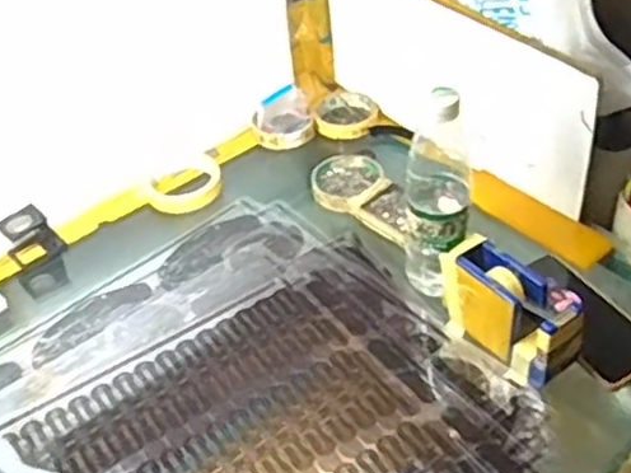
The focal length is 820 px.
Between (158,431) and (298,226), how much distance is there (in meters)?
0.305

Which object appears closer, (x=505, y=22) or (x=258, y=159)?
(x=505, y=22)

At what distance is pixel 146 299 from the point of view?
0.896 m

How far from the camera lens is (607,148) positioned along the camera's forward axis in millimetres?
942

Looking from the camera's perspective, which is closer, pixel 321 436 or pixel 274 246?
pixel 321 436

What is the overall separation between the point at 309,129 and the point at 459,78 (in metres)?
0.222

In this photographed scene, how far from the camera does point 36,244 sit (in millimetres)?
976

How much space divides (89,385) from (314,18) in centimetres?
58.9

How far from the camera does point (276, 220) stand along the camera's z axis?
97.4 centimetres

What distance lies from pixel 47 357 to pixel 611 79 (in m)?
0.641

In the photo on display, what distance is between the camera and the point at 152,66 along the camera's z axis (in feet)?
3.635

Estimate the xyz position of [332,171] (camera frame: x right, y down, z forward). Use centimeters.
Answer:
(2.2, -8.2, 102.9)

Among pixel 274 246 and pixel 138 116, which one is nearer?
pixel 274 246

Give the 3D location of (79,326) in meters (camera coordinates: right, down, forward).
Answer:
(-0.241, 0.091, 0.868)

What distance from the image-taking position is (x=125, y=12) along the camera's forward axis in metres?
1.062

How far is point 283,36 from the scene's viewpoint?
3.683 feet

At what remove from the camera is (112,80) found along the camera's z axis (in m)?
1.098

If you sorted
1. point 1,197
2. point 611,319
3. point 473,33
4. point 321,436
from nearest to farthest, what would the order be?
1. point 321,436
2. point 611,319
3. point 473,33
4. point 1,197

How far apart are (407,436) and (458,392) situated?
0.072m

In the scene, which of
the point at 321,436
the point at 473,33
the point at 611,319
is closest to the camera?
the point at 321,436

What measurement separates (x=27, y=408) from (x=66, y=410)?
1.49 inches

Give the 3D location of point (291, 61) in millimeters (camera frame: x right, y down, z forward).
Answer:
(-33, -245, 1145)

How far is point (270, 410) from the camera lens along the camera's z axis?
0.764 meters
